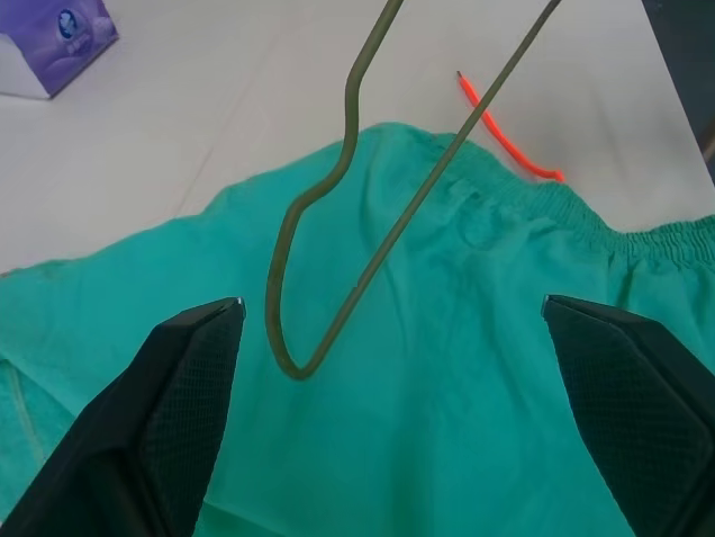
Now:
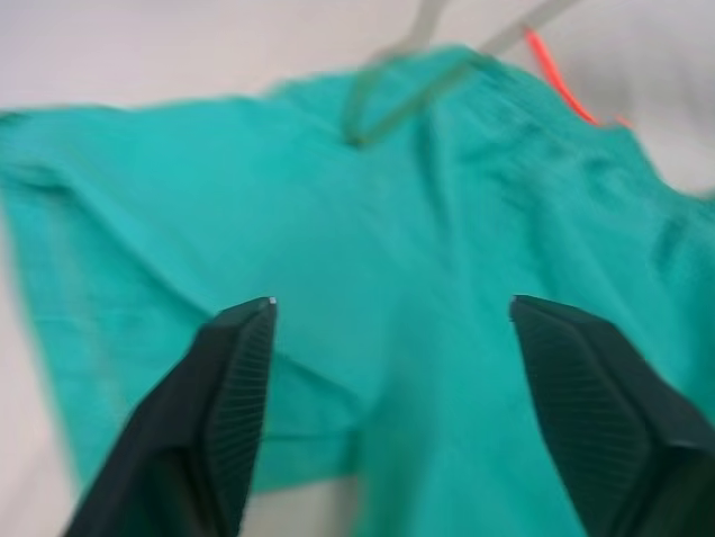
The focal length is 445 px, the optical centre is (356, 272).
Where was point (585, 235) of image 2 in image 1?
[537, 315]
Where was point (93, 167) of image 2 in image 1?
[45, 336]
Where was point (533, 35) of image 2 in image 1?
[469, 81]
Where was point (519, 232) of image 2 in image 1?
[472, 322]
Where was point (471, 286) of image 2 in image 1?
[431, 391]
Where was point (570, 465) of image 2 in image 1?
on the gripper
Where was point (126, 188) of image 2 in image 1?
[80, 352]
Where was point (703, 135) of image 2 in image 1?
[647, 163]
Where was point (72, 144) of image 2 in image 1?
[21, 316]
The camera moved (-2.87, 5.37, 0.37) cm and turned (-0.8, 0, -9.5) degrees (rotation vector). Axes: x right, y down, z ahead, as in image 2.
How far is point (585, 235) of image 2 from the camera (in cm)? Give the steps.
Same point in image 1: (537, 315)
Lens distortion: small
Corrected for the turn = (537, 315) rotated by (0.8, 0, 9.5) degrees = (528, 338)
Shift in y = 338 - 235 = 103 px
Pixels from centre = 338 - 272 = 66 px
Depth = (focal length * move down - pixels from centre * move ahead) / shift = (445 * 5.37 - 66 * 0.37) / 103 = (2389.65 - 24.42) / 103 = 2365.23 / 103 = 23.0 cm
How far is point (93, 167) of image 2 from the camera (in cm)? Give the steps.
Same point in image 1: (45, 336)
Lens distortion: small
Corrected for the turn = (45, 336) rotated by (0.8, 0, 9.5) degrees = (40, 278)
Shift in y = 278 - 167 = 111 px
Pixels from centre = 278 - 272 = 6 px
Depth = (focal length * move down - pixels from centre * move ahead) / shift = (445 * 5.37 - 6 * 0.37) / 111 = (2389.65 - 2.22) / 111 = 2387.43 / 111 = 21.5 cm
